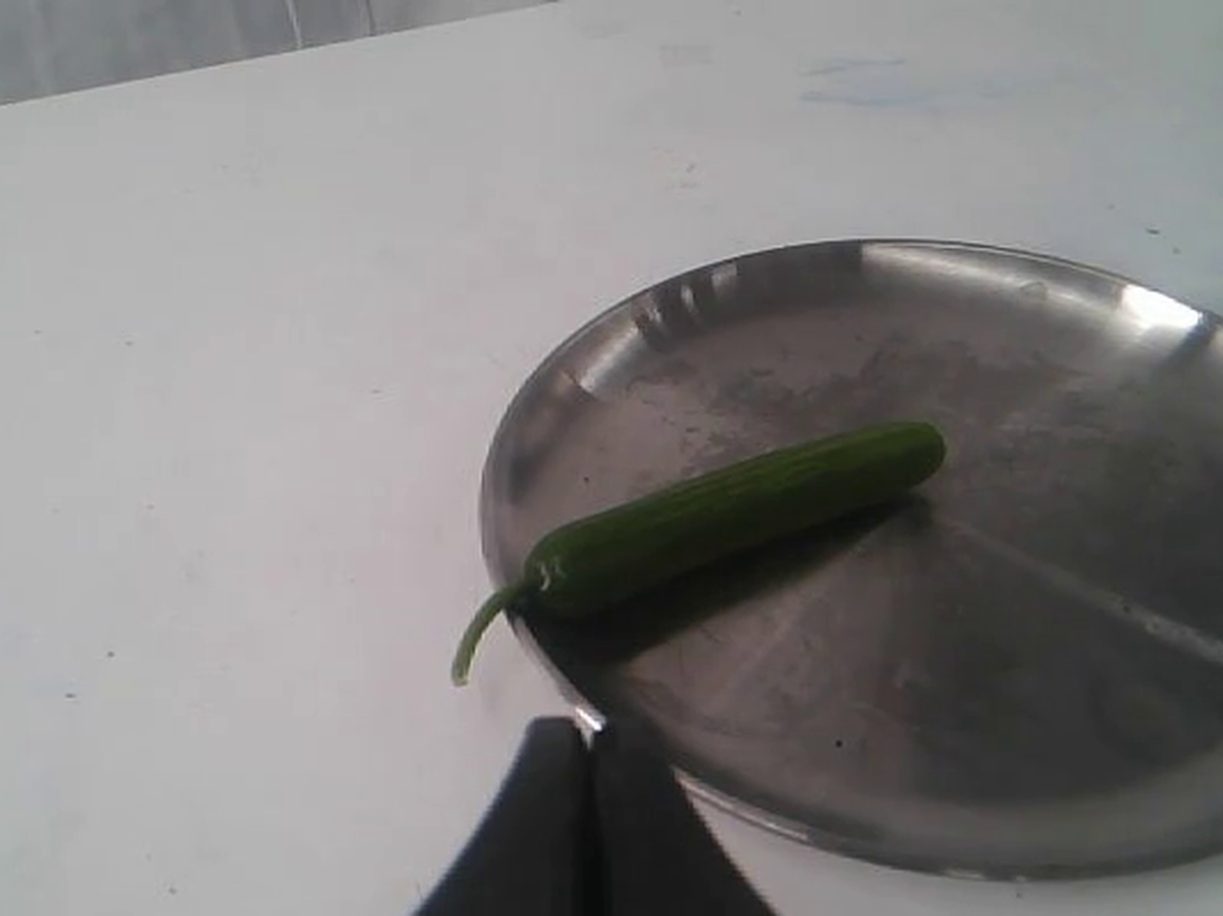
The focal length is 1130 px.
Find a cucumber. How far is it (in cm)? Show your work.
Position in the image: (735, 513)
Endpoints: (472, 620), (934, 427)
Size in pixels = √((934 - 472)² + (620 - 427)²) = 501 px
Real size ≈ 14.6 cm
Distance = focal length × real size / size in pixels = 1130 × 14.6 / 501 = 32.9 cm
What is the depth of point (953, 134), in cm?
53.6
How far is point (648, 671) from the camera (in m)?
0.29
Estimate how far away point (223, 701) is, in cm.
29.8
